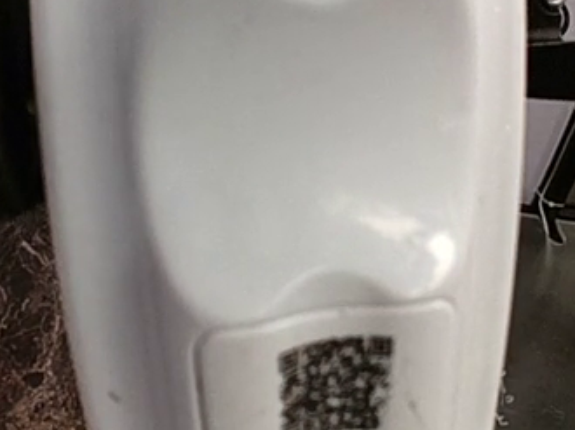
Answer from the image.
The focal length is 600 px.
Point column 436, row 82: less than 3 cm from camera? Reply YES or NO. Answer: NO
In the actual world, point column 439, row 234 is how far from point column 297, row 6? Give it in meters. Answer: roughly 0.023 m
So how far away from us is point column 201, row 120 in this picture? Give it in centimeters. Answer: roughly 5.0 cm
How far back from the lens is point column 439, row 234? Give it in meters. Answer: roughly 0.051 m
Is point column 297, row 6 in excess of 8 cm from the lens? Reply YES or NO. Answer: NO
